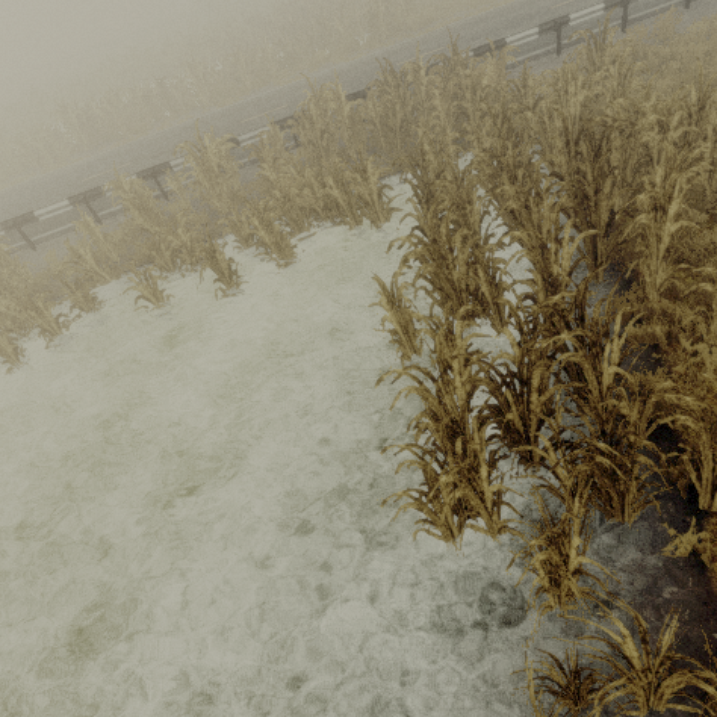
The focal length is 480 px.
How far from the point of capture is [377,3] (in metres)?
20.3

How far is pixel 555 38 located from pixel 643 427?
571 inches

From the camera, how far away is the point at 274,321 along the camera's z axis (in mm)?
9504

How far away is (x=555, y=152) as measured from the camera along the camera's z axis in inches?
358

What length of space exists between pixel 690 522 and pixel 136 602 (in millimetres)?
6180

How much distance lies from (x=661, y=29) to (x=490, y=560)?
1448 centimetres

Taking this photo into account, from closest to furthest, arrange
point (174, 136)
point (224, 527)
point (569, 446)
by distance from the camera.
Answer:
point (569, 446) < point (224, 527) < point (174, 136)

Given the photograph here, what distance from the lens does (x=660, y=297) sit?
258 inches

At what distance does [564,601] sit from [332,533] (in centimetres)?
264

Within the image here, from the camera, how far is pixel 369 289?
9120 millimetres

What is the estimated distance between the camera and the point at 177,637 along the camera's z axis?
18.3 ft

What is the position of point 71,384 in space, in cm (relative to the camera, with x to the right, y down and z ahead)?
(-581, 52, 982)

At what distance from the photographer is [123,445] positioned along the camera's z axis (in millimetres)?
8161

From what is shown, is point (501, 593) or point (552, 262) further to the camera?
point (552, 262)

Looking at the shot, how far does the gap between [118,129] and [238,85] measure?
5.60 metres

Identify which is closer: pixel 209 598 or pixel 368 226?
pixel 209 598

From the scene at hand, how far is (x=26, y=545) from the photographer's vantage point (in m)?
7.20

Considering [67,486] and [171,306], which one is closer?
[67,486]

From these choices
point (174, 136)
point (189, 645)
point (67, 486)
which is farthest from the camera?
point (174, 136)

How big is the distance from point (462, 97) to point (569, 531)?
1109cm

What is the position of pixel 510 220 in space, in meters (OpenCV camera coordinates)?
(2.75, -2.52, 8.67)

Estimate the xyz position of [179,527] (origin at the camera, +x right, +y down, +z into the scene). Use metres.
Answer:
(-2.45, 2.29, 6.70)

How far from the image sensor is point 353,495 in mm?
6071
